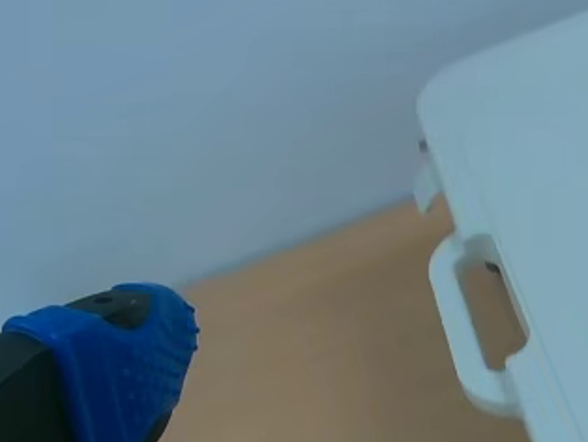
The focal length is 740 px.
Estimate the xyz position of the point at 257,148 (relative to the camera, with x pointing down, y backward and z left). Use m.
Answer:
(-0.078, -0.839, 0.037)

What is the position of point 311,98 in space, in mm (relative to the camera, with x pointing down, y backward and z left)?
(-129, -806, -21)

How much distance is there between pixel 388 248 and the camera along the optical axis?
838mm

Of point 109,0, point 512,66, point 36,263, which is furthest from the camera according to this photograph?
point 36,263

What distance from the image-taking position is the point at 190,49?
76.9cm

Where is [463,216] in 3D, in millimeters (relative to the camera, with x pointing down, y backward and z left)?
(-3, -487, -114)

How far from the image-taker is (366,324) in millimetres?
766

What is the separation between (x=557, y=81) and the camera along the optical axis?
0.559m

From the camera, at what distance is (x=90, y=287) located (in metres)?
0.940

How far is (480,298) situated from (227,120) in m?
0.433

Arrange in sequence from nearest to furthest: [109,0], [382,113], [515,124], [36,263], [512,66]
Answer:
[515,124]
[512,66]
[109,0]
[382,113]
[36,263]

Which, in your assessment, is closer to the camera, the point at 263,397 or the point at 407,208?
the point at 263,397

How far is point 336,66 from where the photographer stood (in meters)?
0.785

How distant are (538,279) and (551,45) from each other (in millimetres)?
264

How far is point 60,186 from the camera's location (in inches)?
33.65

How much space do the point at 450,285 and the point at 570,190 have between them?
0.335 ft

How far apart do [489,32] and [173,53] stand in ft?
1.053

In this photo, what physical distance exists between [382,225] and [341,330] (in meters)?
0.157

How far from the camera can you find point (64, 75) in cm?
78.0

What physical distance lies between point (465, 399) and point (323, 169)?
12.91 inches

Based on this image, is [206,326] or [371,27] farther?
[206,326]

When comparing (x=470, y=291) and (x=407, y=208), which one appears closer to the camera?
(x=470, y=291)

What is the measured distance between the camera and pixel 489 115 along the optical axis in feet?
1.841
